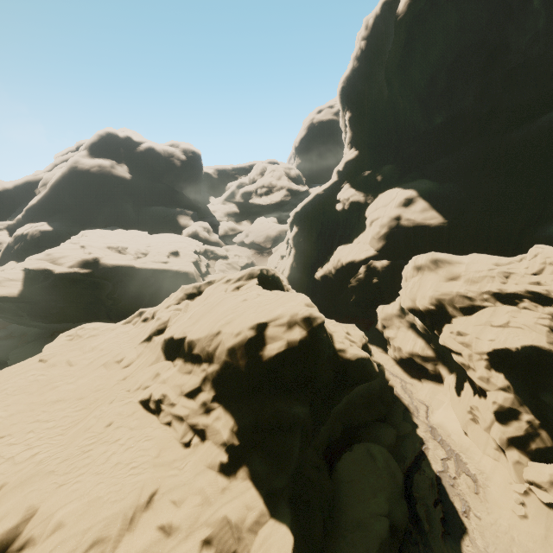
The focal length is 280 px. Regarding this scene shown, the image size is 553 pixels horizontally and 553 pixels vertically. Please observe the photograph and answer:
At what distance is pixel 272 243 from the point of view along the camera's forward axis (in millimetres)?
79688

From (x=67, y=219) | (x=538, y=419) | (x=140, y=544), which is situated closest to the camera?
(x=140, y=544)

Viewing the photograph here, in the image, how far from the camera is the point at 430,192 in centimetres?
3189

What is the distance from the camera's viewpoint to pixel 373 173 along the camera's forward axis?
39.3 metres

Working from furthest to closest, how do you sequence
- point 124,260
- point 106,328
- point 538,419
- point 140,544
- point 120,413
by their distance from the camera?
point 124,260 > point 106,328 > point 538,419 > point 120,413 > point 140,544

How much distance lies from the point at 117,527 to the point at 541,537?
1732 cm

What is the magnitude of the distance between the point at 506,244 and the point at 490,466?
2127cm

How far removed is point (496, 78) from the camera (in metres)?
31.5

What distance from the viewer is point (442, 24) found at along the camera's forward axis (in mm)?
30719

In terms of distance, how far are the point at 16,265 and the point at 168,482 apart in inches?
2157

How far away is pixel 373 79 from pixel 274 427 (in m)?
44.7

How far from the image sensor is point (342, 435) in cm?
1759

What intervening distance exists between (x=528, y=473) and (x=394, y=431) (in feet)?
21.6

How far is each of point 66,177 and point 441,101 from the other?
7975 cm

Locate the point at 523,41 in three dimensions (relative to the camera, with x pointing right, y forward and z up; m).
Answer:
(27.45, 30.77, 26.10)

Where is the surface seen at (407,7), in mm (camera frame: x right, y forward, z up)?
(14847, 31359, 30526)

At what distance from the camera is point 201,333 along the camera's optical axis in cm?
1334

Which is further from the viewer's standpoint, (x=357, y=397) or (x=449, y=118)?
(x=449, y=118)

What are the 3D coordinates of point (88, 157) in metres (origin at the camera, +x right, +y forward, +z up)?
(-49.23, 72.44, 31.13)

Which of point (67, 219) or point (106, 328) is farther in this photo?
point (67, 219)

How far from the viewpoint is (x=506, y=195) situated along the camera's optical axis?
2891 cm

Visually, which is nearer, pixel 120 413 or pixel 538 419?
pixel 120 413

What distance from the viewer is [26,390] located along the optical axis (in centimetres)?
1491
